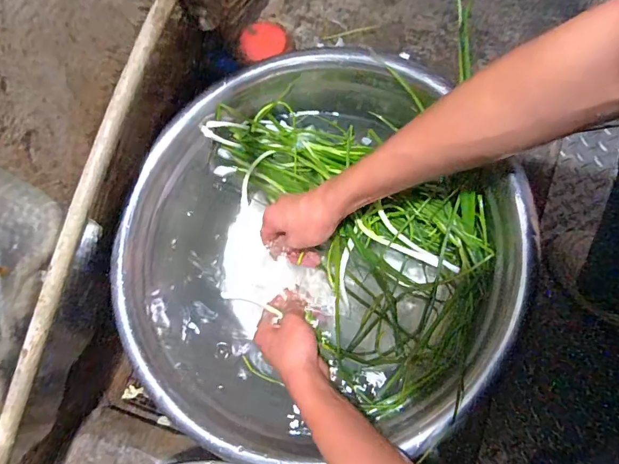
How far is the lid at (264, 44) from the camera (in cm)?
52.9
